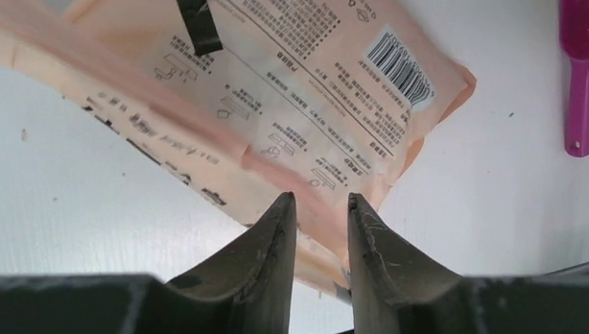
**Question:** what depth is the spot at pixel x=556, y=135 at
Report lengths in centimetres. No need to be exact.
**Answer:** ~44 cm

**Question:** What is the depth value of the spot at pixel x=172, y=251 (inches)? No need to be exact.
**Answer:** ~13 in

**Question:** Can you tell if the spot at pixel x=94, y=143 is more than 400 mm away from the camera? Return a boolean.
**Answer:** false

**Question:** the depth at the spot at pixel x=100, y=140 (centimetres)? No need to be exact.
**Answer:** ~29 cm

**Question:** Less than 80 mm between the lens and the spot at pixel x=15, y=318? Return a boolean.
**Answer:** true

